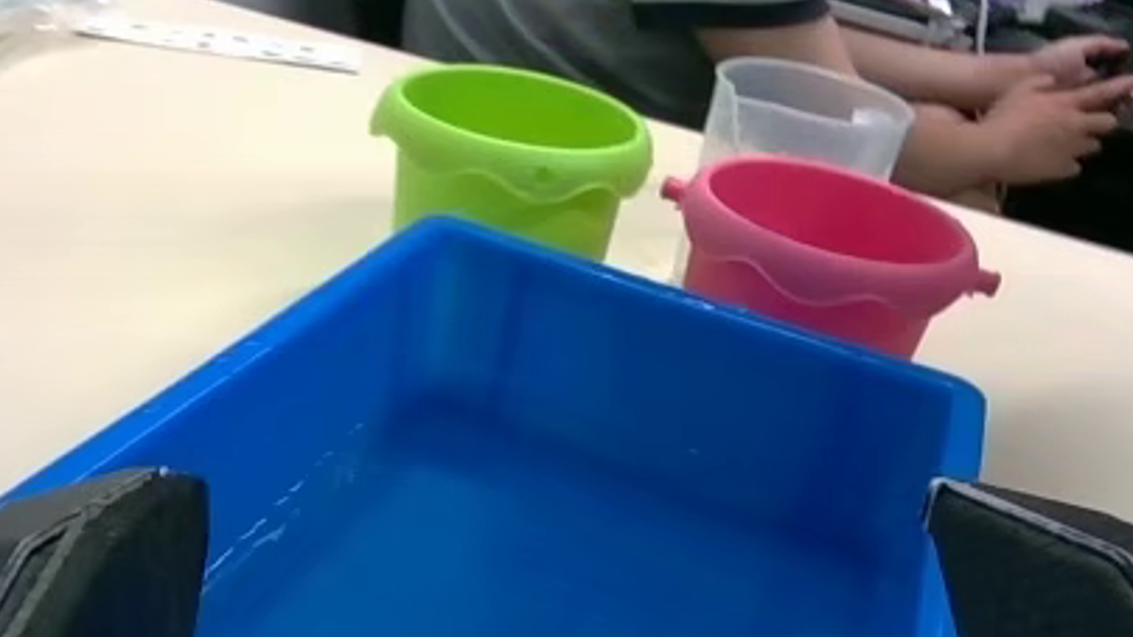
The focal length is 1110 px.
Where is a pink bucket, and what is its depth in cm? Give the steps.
Position in the image: (781, 259)
Endpoints: (676, 202), (968, 294)
Apparent size = sqrt((968 - 676)^2 + (294 - 202)^2) = 306 px
Physical size ≈ 11.5 cm
Depth = focal length * physical size / apparent size = 1110 * 11.5 / 306 = 41.7 cm
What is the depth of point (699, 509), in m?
0.383
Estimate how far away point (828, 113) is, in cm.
57.6
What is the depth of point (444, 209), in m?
0.457
